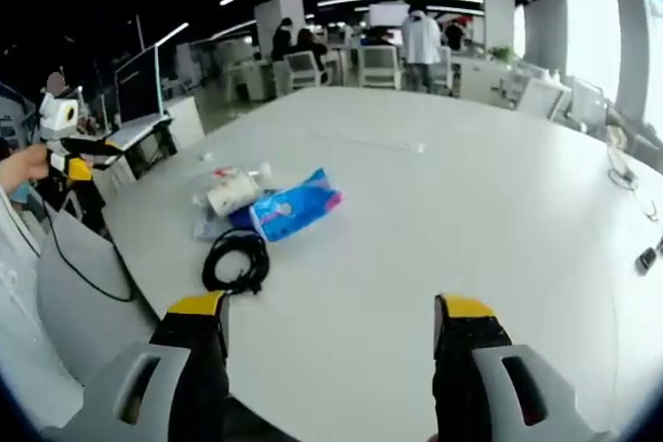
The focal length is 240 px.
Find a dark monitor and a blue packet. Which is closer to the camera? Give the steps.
Dark monitor: pixel (137, 77), depth ~ 56.4 cm
Blue packet: pixel (287, 211), depth ~ 36.0 cm
Comparison: 36.0 < 56.4
Closer: blue packet
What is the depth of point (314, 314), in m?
0.259
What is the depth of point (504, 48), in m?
2.257
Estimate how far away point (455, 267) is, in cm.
28.4
